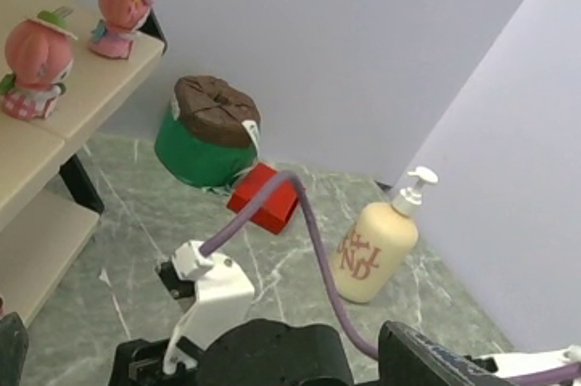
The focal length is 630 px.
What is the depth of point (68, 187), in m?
0.70
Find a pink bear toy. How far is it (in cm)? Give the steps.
Position in the image: (37, 50)
Opposite edges: (26, 119), (47, 11)
Span in the image = √((47 − 26)² + (119 − 11)²) = 110 px
True span ≈ 6.3 cm
Distance from the camera = focal length × true span ÷ span in the image = 630 × 6.3 ÷ 110 = 36.1 cm
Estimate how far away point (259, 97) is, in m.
0.95
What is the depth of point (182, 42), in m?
0.84
